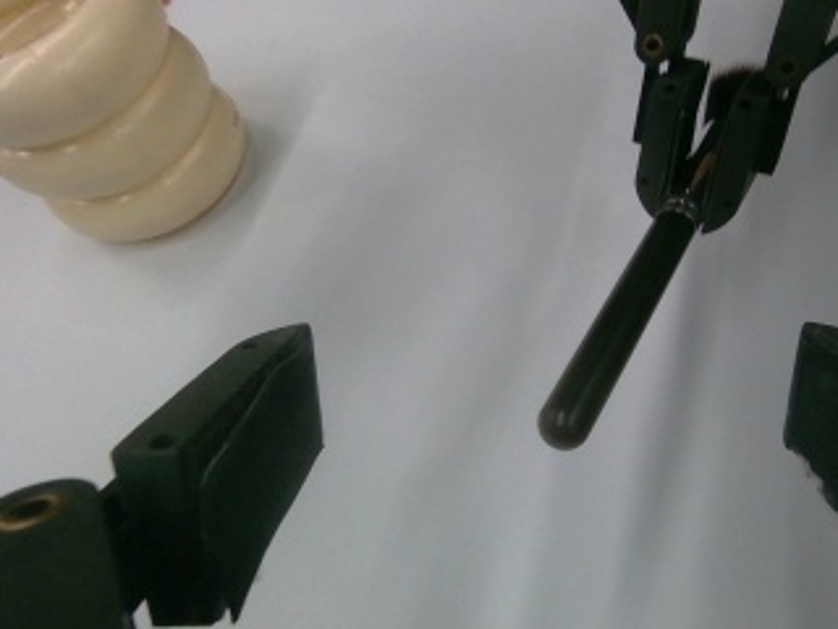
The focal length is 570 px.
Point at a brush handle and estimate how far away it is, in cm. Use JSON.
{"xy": [585, 386], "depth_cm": 12.7}
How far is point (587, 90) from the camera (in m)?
0.30
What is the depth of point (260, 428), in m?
0.07
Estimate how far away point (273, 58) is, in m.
0.35
